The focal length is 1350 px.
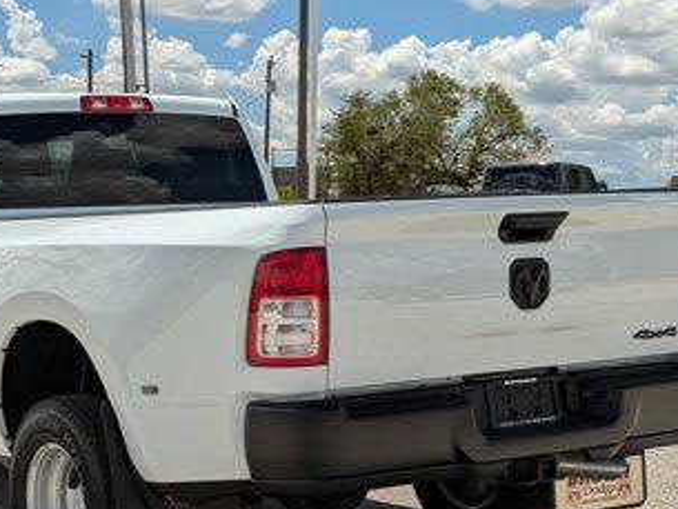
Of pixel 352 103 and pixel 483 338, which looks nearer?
pixel 483 338

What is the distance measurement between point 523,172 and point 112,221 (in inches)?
865

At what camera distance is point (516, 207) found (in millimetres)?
4480

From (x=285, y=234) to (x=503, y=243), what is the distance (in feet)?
2.77

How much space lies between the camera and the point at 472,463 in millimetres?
4297

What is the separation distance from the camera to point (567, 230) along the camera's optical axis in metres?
4.65

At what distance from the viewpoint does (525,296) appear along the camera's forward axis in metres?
4.54

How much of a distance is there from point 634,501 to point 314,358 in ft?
6.40

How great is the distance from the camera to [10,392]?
516cm

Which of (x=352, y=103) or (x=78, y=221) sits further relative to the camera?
(x=352, y=103)

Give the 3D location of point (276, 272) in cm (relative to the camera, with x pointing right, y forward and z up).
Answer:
(-18, 398, -5)

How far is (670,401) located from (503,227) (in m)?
0.96

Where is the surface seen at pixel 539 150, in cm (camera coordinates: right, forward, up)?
(1015, 6991, 528)

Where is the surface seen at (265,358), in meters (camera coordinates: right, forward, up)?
(-0.22, 4.00, -0.31)

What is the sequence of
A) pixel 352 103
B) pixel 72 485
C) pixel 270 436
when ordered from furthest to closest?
1. pixel 352 103
2. pixel 72 485
3. pixel 270 436

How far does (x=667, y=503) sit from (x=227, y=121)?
289 centimetres

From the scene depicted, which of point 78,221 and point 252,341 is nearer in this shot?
point 252,341

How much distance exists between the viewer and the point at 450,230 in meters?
4.33

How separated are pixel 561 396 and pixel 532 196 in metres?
0.70

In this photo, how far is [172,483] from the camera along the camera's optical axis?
425cm

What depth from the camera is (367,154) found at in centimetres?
7008

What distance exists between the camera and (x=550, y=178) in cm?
2518

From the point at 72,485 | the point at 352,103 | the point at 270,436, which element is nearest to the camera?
the point at 270,436
